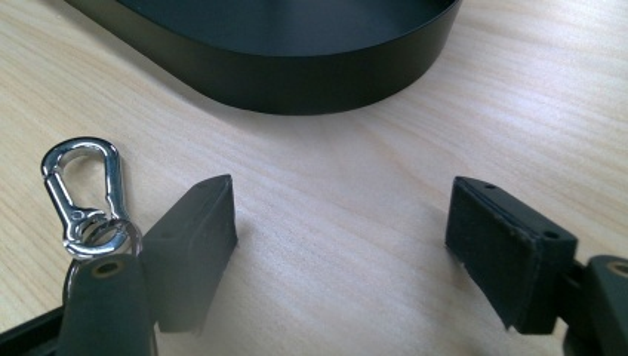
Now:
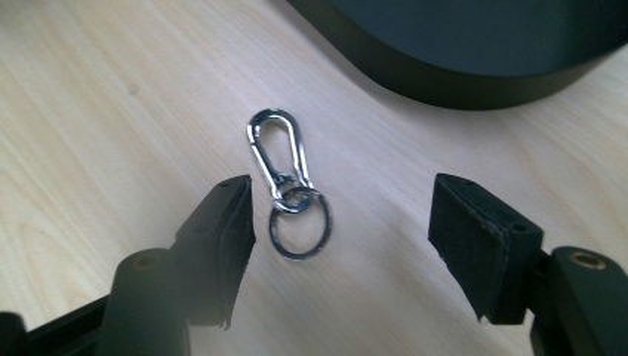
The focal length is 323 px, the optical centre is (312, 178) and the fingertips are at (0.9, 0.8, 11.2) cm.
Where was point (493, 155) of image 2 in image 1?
[353, 154]
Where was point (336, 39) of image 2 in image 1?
[168, 62]
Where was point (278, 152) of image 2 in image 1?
[94, 188]
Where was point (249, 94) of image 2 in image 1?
[65, 130]
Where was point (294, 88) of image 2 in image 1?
[121, 118]
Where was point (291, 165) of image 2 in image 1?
[105, 199]
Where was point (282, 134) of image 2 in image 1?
[100, 167]
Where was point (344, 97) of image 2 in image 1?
[181, 120]
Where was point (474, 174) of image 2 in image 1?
[334, 177]
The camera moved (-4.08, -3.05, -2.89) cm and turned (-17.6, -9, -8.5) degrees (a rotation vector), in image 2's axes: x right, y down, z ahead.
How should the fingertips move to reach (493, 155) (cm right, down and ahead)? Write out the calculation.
Same point in image 1: (353, 154)
Lens distortion: small
With the camera's turn undone = (353, 154) rotated by (17.6, 9, 8.5) degrees = (423, 57)
Parallax in y = 57 - 155 = -98 px
Pixels from centre = 57 - 178 = -121 px
Depth = (focal length × move down - pixels from centre × move ahead) / parallax = (323 × (-3.05) - (-121) × (-2.89)) / (-98) = (-985.15 - 349.69) / (-98) = -1334.84 / (-98) = 13.6 cm
Right of the camera = (x - centre x) × depth / focal length = (493 - 312) × 13.6 / 323 = 7.6 cm
Down from the camera = (y - centre y) × depth / focal length = (155 - 178) × 13.6 / 323 = -1.0 cm
Offset = (right, down, depth) - fingertips = (7.6, -1.0, 13.6) - (0.9, 0.8, 11.2) = (6.7, -1.8, 2.4) cm
Between the fingers? no
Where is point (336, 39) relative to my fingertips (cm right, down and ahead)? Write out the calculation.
Same point in image 1: (168, 62)
Lens distortion: small
With the camera's turn undone = (168, 62) rotated by (17.6, 9, 8.5) degrees = (233, -78)
Parallax in y = -78 - 39 = -117 px
Pixels from centre = -78 - 178 = -256 px
Depth = (focal length × move down - pixels from centre × move ahead) / parallax = (323 × (-3.05) - (-256) × (-2.89)) / (-117) = (-985.15 - 739.84) / (-117) = -1724.99 / (-117) = 14.7 cm
Right of the camera = (x - centre x) × depth / focal length = (336 - 312) × 14.7 / 323 = 1.1 cm
Down from the camera = (y - centre y) × depth / focal length = (39 - 178) × 14.7 / 323 = -6.3 cm
Offset = (right, down, depth) - fingertips = (1.1, -6.3, 14.7) - (0.9, 0.8, 11.2) = (0.2, -7.1, 3.5) cm
Between the fingers? no
